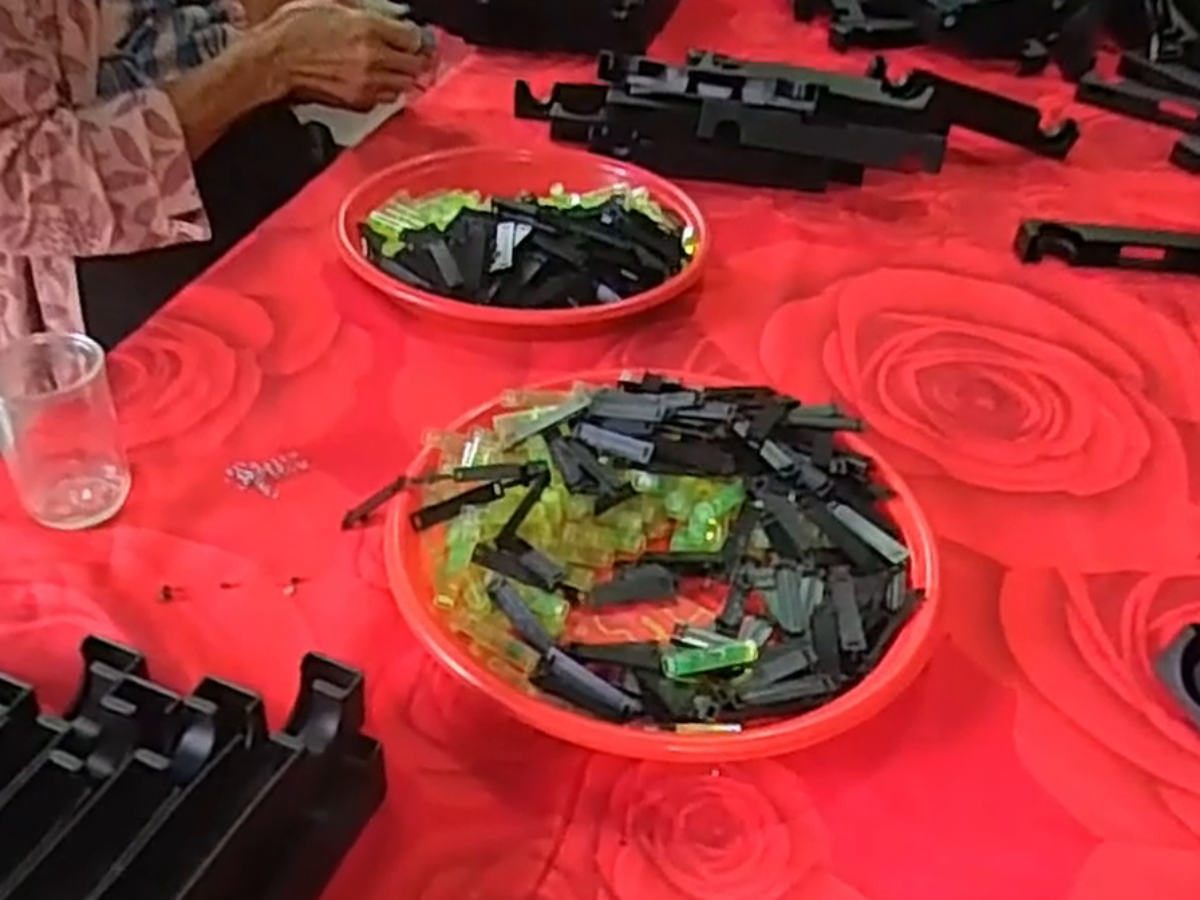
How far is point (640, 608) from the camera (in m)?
0.483
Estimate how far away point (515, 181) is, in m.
0.705
